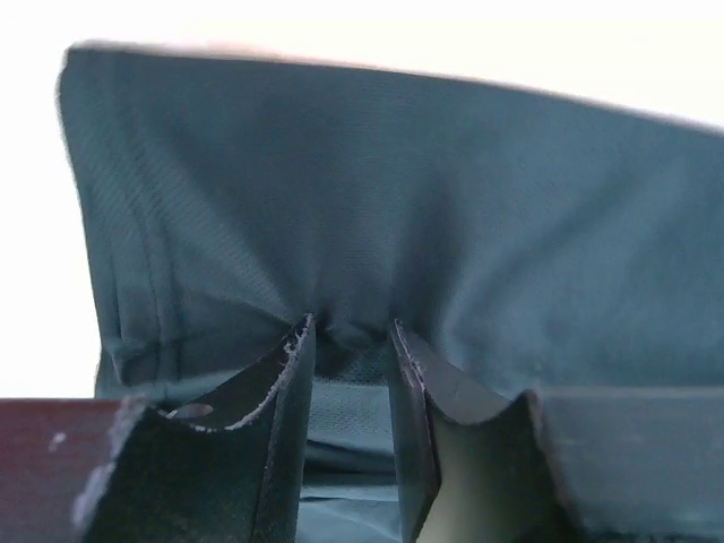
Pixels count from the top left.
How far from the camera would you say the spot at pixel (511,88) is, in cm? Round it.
13

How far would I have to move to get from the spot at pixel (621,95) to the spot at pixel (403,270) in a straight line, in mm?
85

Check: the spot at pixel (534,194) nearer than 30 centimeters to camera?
Yes

